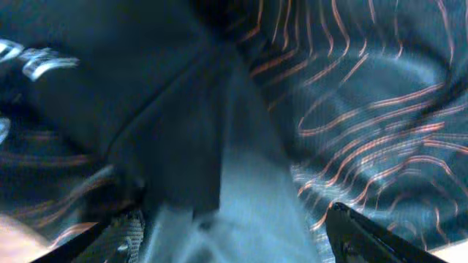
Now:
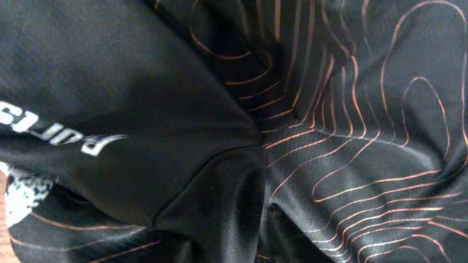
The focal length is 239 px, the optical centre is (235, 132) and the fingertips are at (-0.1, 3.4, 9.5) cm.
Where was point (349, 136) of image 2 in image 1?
[330, 53]
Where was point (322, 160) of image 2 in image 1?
[307, 89]
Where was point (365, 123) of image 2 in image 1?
[348, 38]
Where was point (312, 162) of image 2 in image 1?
[296, 94]
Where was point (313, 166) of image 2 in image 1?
[297, 99]
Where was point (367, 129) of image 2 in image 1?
[351, 43]
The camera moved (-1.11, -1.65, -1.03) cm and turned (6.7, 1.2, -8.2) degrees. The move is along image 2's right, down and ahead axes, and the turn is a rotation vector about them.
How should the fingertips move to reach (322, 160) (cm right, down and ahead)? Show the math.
In image 1: (307, 89)
Lens distortion: small
With the camera's turn undone = (307, 89) rotated by (-6.7, -1.2, 8.2) degrees = (304, 128)
Disparity in y = 128 - 160 = -32 px
Pixels from centre = 128 - 132 = -4 px
Depth = (focal length * move down - pixels from centre * move ahead) / disparity = (239 * (-1.65) - (-4) * (-1.03)) / (-32) = (-394.35 - 4.12) / (-32) = -398.47 / (-32) = 12.5 cm
Right of the camera = (x - centre x) * depth / focal length = (322 - 235) * 12.5 / 239 = 4.6 cm
Down from the camera = (y - centre y) * depth / focal length = (160 - 132) * 12.5 / 239 = 1.5 cm
From the fingertips = (right, down, depth) - fingertips = (4.6, 1.5, 12.5) - (-0.1, 3.4, 9.5) = (4.7, -1.9, 3.0) cm
Would the fingertips close on that exact spot? no
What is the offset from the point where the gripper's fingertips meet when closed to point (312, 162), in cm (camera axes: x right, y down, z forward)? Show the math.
In image 1: (296, 94)
Lens distortion: small
With the camera's turn undone = (296, 94) rotated by (-6.7, -1.2, 8.2) degrees = (293, 131)
Disparity in y = 131 - 162 = -31 px
Pixels from centre = 131 - 132 = -1 px
Depth = (focal length * move down - pixels from centre * move ahead) / disparity = (239 * (-1.65) - (-1) * (-1.03)) / (-31) = (-394.35 - 1.03) / (-31) = -395.38 / (-31) = 12.8 cm
Right of the camera = (x - centre x) * depth / focal length = (312 - 235) * 12.8 / 239 = 4.1 cm
Down from the camera = (y - centre y) * depth / focal length = (162 - 132) * 12.8 / 239 = 1.6 cm
From the fingertips = (right, down, depth) - fingertips = (4.1, 1.6, 12.8) - (-0.1, 3.4, 9.5) = (4.2, -1.8, 3.3) cm
Would the fingertips close on that exact spot? no
